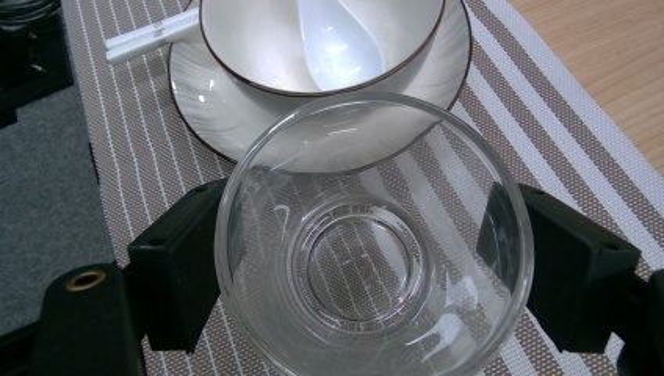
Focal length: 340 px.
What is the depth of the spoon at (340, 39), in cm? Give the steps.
Physical size ≈ 3.9 cm
Edges: (304, 47), (370, 34)
Apparent size = sqrt((370 - 304)^2 + (47 - 34)^2) = 67 px
Depth = focal length * physical size / apparent size = 340 * 3.9 / 67 = 19.8 cm
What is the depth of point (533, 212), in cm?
8.2
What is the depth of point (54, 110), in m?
1.039
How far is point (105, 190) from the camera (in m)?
0.221
